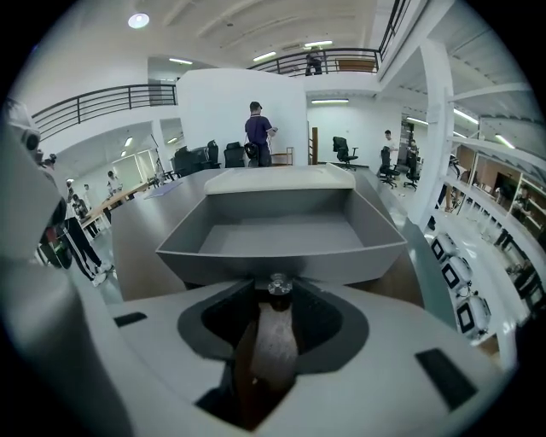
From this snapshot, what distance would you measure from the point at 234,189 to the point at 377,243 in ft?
0.701

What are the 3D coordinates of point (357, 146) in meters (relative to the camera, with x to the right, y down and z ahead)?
(3.061, -2.571, 3.870)

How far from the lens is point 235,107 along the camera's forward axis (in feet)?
7.817

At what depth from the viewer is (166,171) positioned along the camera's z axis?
315.8 cm

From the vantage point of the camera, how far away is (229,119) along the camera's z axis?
8.468 feet

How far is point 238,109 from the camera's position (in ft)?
7.861

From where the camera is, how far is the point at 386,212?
23.2 cm

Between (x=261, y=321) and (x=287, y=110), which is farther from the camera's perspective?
(x=287, y=110)

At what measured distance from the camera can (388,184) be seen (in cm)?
322.7

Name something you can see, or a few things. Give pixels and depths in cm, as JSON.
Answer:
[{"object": "drawer", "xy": [281, 234], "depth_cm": 19.4}]

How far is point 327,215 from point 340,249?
78 mm

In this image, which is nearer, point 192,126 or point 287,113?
point 287,113

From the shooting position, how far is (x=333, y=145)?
4126 millimetres

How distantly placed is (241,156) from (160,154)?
2681mm

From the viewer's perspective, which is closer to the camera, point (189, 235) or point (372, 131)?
point (189, 235)

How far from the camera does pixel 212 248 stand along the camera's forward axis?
0.179 meters

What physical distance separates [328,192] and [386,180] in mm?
4890

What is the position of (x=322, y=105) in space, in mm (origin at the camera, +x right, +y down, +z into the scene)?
(1749, -3980, 3587)
